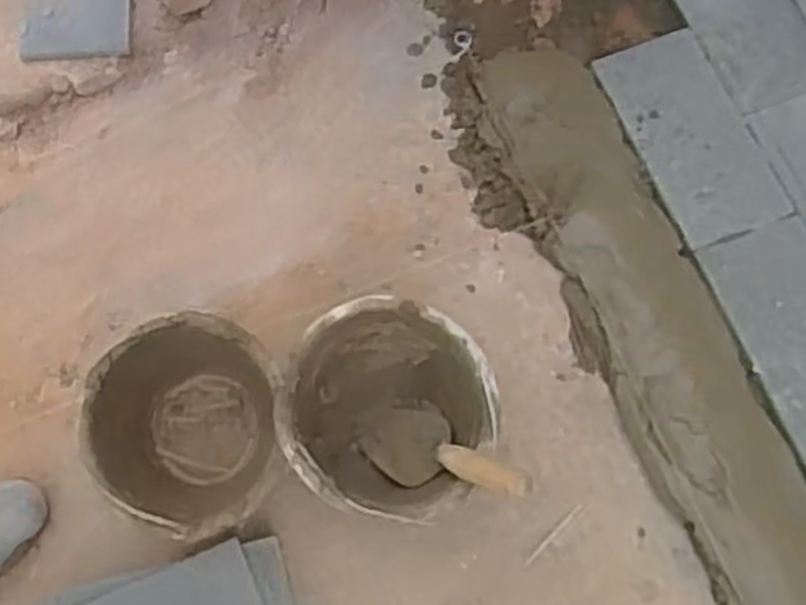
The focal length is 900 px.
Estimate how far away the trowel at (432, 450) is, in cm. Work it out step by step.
Opposite edges: (371, 464), (525, 478)
Actual size ≈ 18.5 cm
Size in pixels = sqrt((525 - 371)^2 + (478 - 464)^2) = 155 px
Distance = focal length * actual size / size in pixels = 900 * 18.5 / 155 = 107.4 cm
